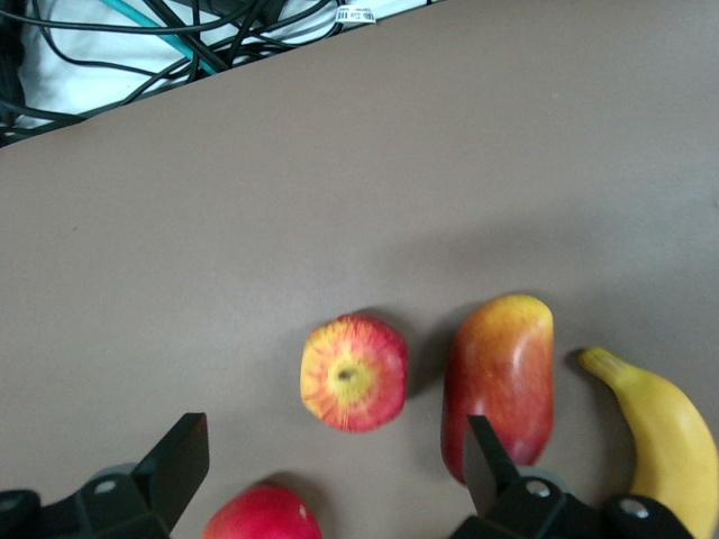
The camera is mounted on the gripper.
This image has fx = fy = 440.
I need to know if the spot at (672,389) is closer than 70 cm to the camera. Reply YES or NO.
YES
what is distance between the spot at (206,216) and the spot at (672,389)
I get 336 mm.
